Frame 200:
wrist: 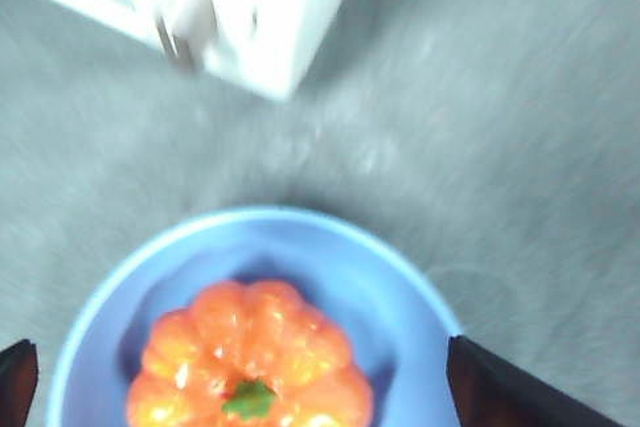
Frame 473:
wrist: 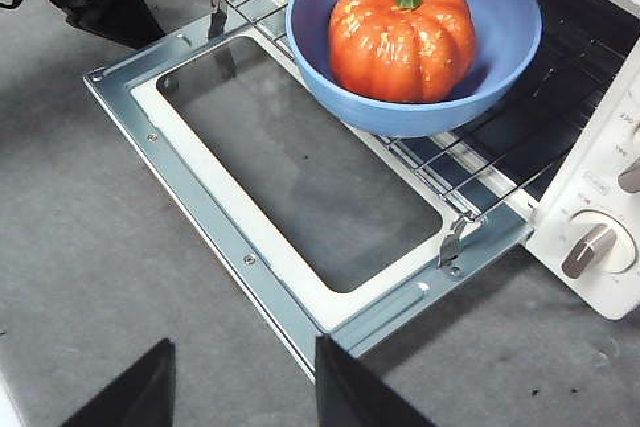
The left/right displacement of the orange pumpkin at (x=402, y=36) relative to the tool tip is 3.3 inches to the right.
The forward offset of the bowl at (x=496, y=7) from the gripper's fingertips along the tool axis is 10.4 inches.
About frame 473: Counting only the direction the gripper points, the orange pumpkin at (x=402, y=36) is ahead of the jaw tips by 8.9 inches.
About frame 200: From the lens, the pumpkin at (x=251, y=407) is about 7.2 inches away.
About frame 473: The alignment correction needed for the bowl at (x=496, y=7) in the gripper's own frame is 5.8 inches to the right and 2.3 inches up.
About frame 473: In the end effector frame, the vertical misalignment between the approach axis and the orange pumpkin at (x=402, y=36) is 1.8 inches up.
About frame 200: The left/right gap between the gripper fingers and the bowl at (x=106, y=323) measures 1.9 inches to the left.
